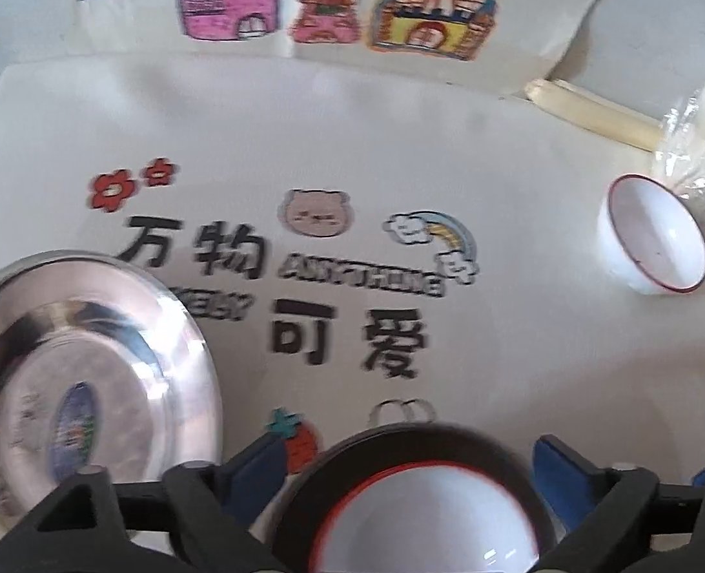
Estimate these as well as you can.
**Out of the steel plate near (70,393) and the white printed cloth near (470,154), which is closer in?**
steel plate

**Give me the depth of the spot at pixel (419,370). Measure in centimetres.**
24.2

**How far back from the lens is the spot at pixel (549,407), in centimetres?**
24.2

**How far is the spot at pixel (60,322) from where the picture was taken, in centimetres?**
20.8

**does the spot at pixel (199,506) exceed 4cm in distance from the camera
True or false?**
True

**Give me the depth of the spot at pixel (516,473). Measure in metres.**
0.171

